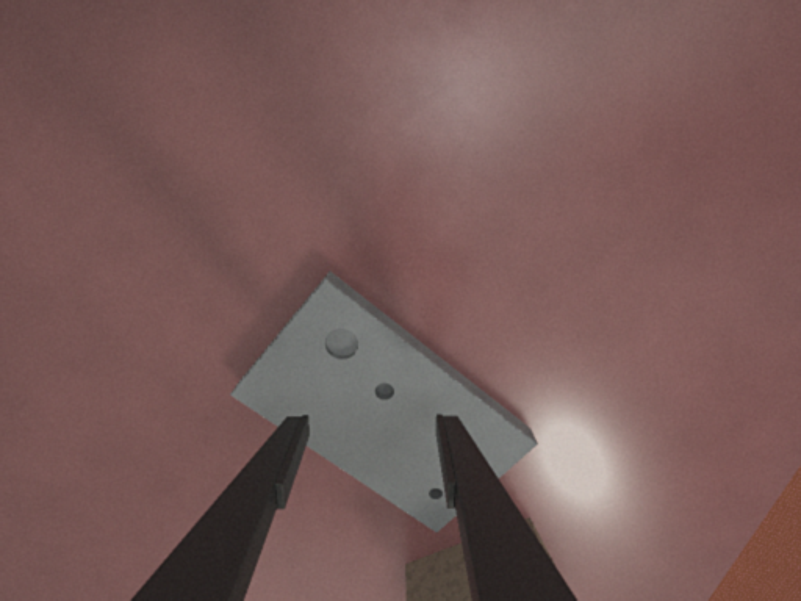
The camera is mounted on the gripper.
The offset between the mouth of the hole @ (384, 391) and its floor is 0.5 cm.
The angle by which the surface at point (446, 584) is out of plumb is 0 degrees.
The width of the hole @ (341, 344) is 1.4 cm.
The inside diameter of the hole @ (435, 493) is 0.7 cm.
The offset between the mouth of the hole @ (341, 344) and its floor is 0.4 cm.
